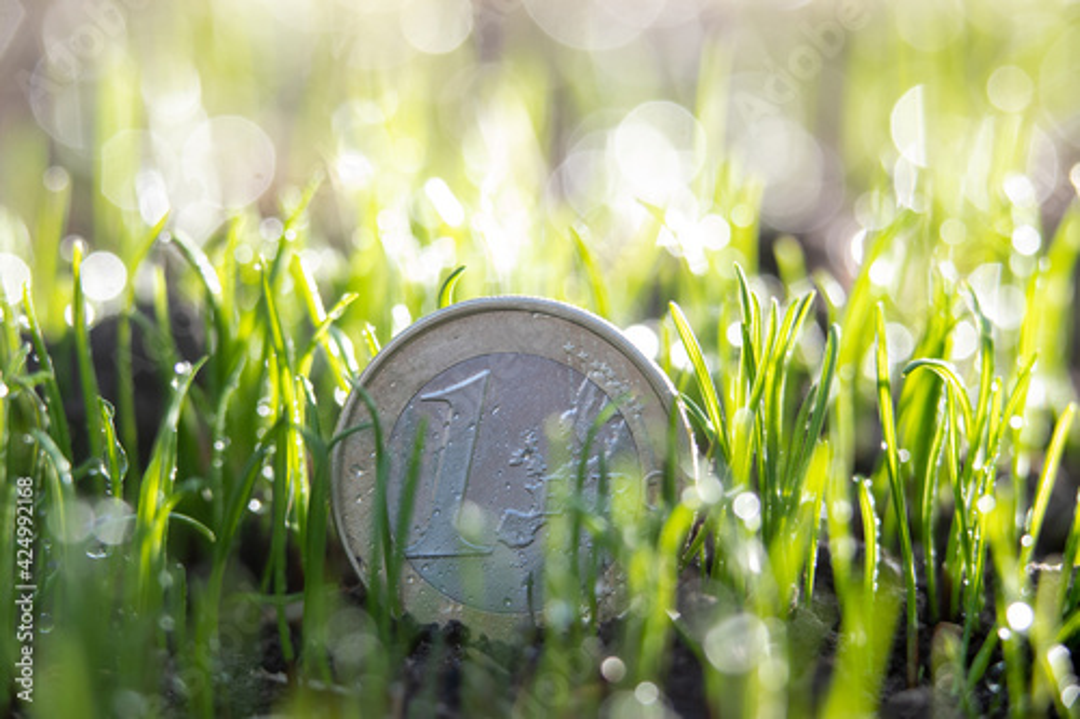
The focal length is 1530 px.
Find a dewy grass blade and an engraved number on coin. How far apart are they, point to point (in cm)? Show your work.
Dewy grass blade: at (895, 493), depth: about 9.5 cm
Engraved number on coin: at (454, 471), depth: about 9.8 cm
Gap in the image plane: about 2.8 cm
Depth gap = 9.8 - 9.5 = 0.3 cm
Distance = sqrt(gap in the image plane^2 + depth gap^2) = sqrt(2.8^2 + 0.3^2) = 2.8 cm
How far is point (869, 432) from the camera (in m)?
0.12
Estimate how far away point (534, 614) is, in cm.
9.5
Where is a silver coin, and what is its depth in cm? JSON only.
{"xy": [497, 454], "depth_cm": 9.8}
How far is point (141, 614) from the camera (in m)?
0.09
